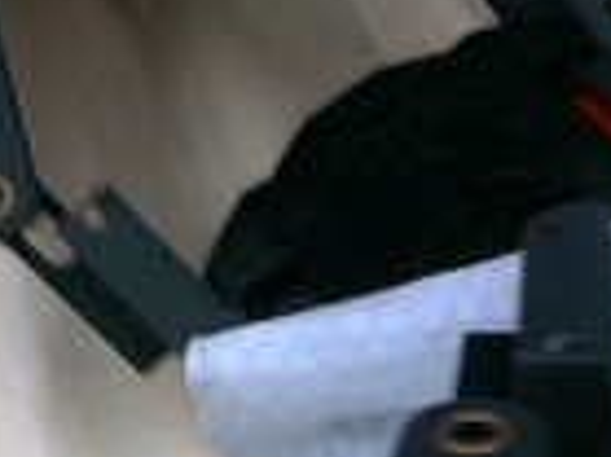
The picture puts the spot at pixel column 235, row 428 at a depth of 107 millimetres.
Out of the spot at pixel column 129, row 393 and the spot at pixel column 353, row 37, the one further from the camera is the spot at pixel column 353, row 37.
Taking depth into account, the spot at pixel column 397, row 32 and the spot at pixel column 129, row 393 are 85 millimetres apart.
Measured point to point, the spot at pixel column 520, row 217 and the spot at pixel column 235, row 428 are 43 millimetres apart.
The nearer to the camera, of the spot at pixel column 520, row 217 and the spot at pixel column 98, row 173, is the spot at pixel column 520, row 217.
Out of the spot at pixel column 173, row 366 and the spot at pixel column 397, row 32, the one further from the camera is the spot at pixel column 397, row 32.
